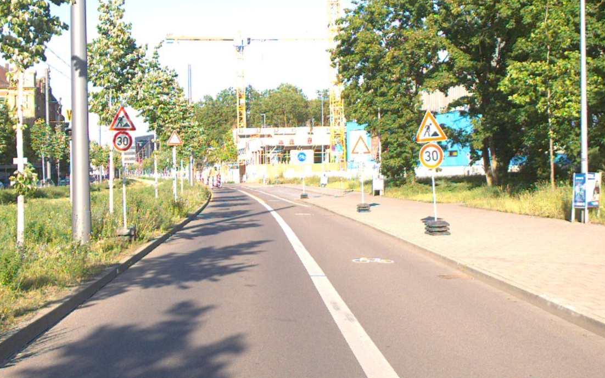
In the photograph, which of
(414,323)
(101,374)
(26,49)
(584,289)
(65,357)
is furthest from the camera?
(26,49)

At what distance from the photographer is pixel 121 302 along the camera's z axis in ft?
35.5

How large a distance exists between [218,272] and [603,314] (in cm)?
659

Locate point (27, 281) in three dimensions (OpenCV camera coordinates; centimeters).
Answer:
(-363, 117, 1157)

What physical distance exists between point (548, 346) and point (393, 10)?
45.5 meters

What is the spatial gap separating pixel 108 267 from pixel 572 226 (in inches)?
490

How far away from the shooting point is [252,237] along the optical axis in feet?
72.9

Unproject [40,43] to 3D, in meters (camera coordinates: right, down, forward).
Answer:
(-3.98, -2.11, 13.28)

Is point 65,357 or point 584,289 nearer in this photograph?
point 65,357

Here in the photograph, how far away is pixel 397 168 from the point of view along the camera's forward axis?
5428 cm

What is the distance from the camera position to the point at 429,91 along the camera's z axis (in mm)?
47390

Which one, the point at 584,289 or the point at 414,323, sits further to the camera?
the point at 584,289

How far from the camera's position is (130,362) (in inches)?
292

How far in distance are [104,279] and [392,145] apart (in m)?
40.7

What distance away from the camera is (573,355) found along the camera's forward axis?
796 cm

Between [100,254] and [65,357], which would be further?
[100,254]

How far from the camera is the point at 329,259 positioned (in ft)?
54.6

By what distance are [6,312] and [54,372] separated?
7.15 ft

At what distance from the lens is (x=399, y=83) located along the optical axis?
53300mm

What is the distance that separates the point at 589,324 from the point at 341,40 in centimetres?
4703

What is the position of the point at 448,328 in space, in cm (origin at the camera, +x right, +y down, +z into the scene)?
(149, 137, 918)

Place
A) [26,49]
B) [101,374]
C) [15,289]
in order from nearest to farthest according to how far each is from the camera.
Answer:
[101,374], [15,289], [26,49]

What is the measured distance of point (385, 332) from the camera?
893 centimetres
